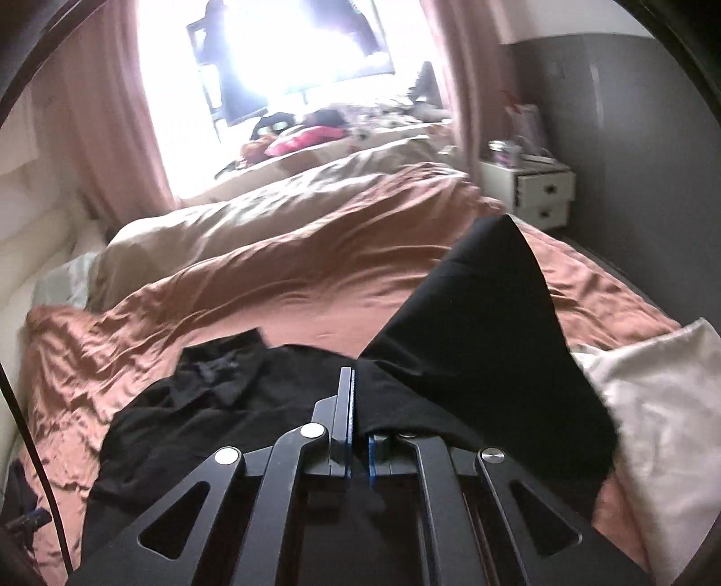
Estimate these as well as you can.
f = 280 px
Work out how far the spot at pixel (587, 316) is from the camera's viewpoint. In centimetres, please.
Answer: 28.6
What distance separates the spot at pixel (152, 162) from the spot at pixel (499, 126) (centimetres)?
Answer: 194.3
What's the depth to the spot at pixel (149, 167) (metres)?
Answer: 1.120
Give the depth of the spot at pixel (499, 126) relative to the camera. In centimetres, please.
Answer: 121.9
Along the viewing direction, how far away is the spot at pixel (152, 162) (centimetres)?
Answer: 111.5
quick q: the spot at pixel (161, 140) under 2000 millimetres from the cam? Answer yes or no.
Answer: yes
